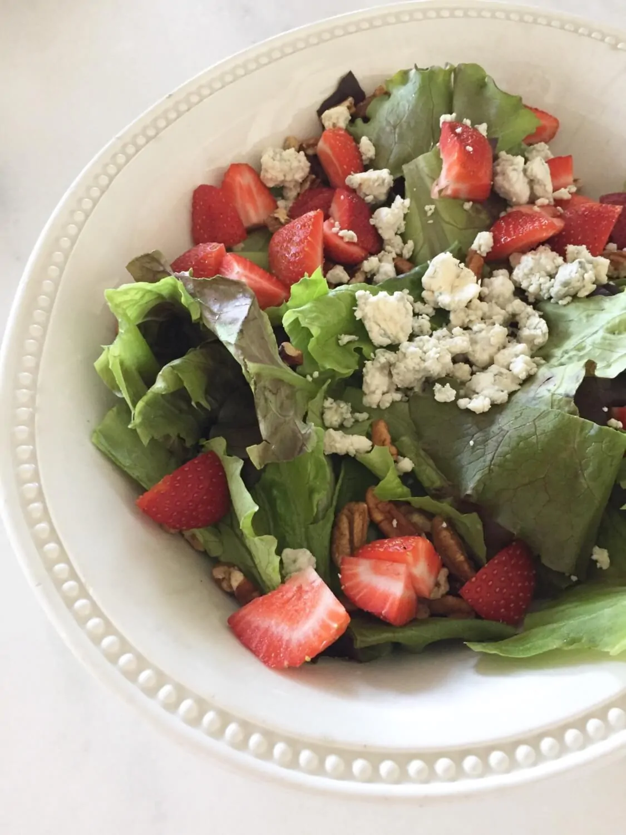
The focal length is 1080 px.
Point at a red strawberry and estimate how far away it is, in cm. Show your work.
Pixel: (291, 621)
Opposite edges: (240, 641), (340, 603)
Apparent size = sqrt((340 - 240)^2 + (641 - 603)^2) = 107 px
Real size: about 3.4 cm
Depth = focal length * real size / apparent size = 1080 * 3.4 / 107 = 34.3 cm
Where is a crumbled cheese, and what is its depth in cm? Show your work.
Pixel: (448, 283)
Opposite edges: (428, 265), (470, 300)
Apparent size = sqrt((470 - 428)^2 + (300 - 265)^2) = 55 px
Real size: about 2.0 cm
Depth = focal length * real size / apparent size = 1080 * 2.0 / 55 = 39.3 cm
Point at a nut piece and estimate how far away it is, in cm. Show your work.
Pixel: (452, 549)
Opposite edges: (434, 517), (467, 581)
Apparent size = sqrt((467 - 434)^2 + (581 - 517)^2) = 72 px
Real size: about 2.5 cm
Depth = focal length * real size / apparent size = 1080 * 2.5 / 72 = 37.5 cm
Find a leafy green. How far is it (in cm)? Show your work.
Pixel: (258, 367)
Opposite edges: (216, 277), (298, 454)
Apparent size = sqrt((298 - 216)^2 + (454 - 277)^2) = 195 px
Real size: about 6.5 cm
Depth = focal length * real size / apparent size = 1080 * 6.5 / 195 = 36.0 cm
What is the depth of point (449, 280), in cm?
40.1
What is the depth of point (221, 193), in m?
0.436
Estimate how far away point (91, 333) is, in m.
0.395
